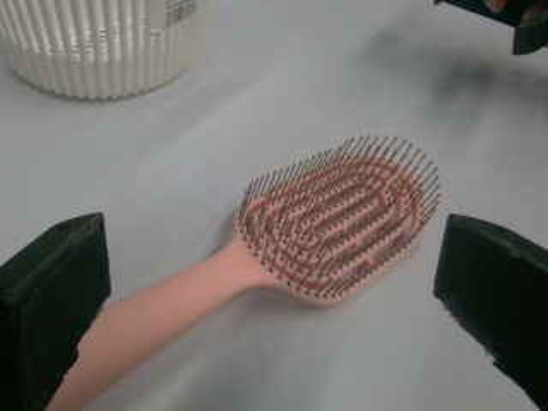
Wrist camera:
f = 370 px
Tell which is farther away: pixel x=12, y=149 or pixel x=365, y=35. Pixel x=365, y=35
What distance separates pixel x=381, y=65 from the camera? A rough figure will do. Approximately 36cm
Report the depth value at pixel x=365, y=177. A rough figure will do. Approximately 23cm
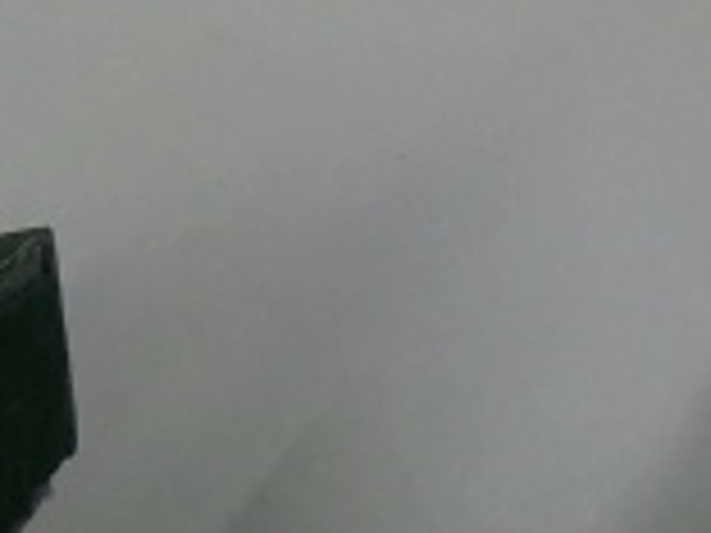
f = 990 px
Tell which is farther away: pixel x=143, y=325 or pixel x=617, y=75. Pixel x=617, y=75
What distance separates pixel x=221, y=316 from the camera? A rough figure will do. Approximately 14cm
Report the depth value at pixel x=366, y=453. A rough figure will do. Approximately 13cm
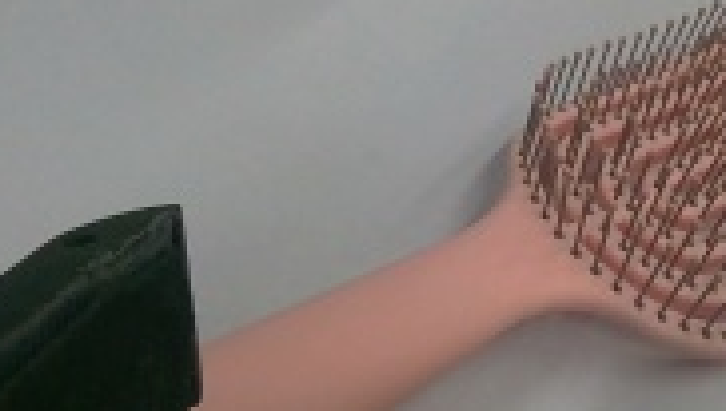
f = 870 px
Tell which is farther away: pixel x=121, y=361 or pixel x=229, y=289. Pixel x=229, y=289
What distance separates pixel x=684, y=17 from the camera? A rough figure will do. Approximately 23cm
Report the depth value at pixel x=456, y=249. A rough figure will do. Approximately 16cm
